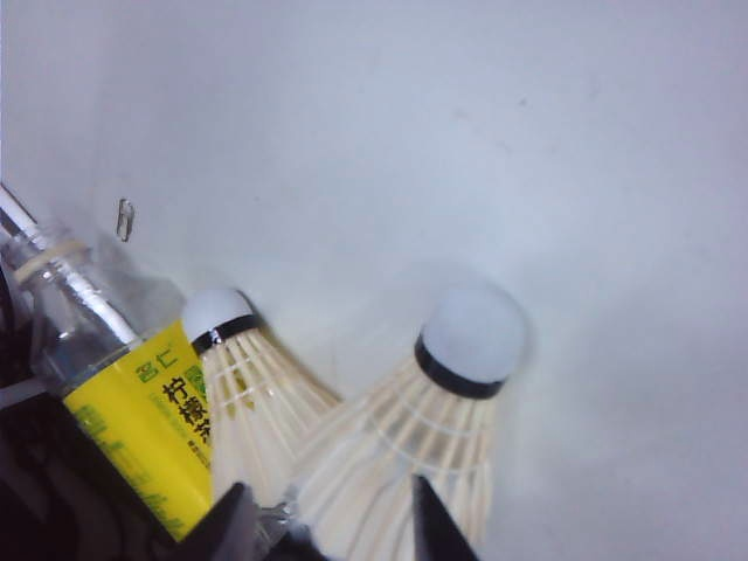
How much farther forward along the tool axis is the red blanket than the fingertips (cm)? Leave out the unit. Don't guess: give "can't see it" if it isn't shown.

can't see it

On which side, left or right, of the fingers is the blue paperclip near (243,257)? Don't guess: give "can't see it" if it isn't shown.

can't see it

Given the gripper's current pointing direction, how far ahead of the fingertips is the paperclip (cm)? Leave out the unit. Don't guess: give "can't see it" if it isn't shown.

16.0

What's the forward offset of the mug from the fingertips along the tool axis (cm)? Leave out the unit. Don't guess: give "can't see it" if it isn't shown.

can't see it

